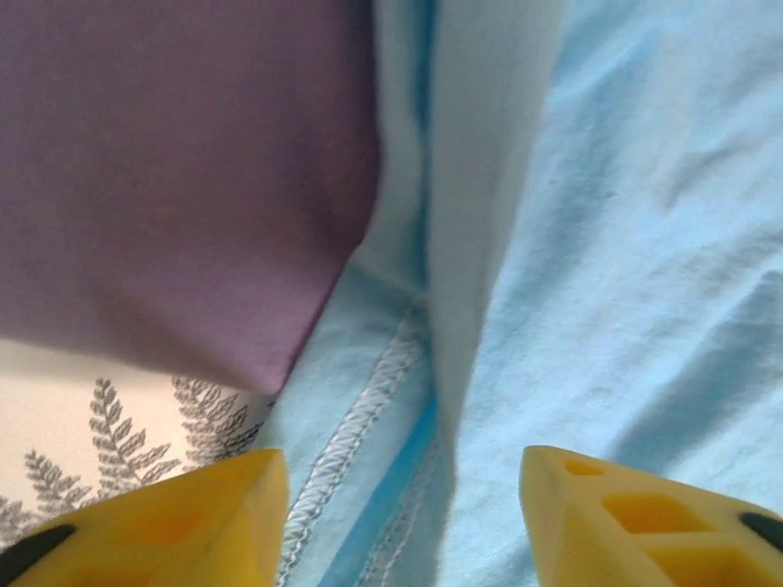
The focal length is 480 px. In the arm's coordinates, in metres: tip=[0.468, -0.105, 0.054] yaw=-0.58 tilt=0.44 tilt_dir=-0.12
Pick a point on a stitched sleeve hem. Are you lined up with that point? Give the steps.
Stitched sleeve hem: at (367, 415)
Going straight down, the gripper lands at: (354, 399)
Error right in the image ≈ 0.003 m
Error up in the image ≈ -0.005 m
Image right, in the arm's axes = (cos(yaw), sin(yaw)) = (cos(-0.58), sin(-0.58)) = (0.836, -0.548)
Image up, in the arm's axes = (-sin(yaw), cos(yaw)) = (0.548, 0.836)
Move = error right × image right + error up × image up = 0.003 × (0.836, -0.548) + (-0.005) × (0.548, 0.836) = (0.000, -0.006) m
Goal = tip + move = (0.468, -0.105) + (0.000, -0.006) = (0.468, -0.111) m
Length of the move = √(0.000² + (-0.006)²) = 0.006 m
Lined up (within 0.02 m)? 0.006 < 0.02, so yes
